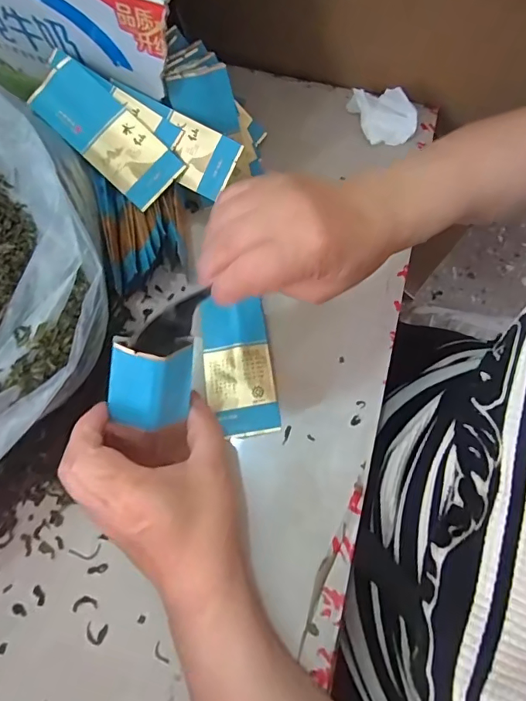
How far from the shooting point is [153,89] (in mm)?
368

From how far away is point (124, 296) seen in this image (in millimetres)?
426

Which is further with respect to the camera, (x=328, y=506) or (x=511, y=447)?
(x=328, y=506)

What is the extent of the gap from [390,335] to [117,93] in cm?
31.4

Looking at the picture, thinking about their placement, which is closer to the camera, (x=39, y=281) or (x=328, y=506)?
(x=39, y=281)

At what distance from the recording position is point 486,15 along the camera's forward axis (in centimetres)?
46.9

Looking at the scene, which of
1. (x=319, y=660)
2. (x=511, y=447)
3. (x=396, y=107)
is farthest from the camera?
(x=396, y=107)

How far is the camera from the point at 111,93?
0.37m

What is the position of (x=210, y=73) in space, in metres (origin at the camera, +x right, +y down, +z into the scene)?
(-0.045, -0.237, 0.365)

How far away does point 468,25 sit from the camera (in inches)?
19.24

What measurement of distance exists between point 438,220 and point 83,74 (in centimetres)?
31.2

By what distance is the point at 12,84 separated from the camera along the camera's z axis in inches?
18.88

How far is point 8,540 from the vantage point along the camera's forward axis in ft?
1.24

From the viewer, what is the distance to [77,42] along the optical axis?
35.6 cm

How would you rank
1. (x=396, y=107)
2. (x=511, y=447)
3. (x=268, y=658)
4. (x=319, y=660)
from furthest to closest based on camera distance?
(x=396, y=107)
(x=319, y=660)
(x=268, y=658)
(x=511, y=447)

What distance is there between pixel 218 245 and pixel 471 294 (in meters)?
1.01

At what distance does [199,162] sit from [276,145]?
121 mm

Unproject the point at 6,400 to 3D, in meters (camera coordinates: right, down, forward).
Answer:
(-0.148, 0.024, 0.298)

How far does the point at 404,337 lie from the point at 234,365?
0.747ft

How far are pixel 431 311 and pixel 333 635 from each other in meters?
0.47

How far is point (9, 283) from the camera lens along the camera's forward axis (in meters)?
0.34

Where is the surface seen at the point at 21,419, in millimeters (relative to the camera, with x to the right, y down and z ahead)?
(-139, 34, 299)

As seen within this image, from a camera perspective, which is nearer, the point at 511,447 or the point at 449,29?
the point at 511,447
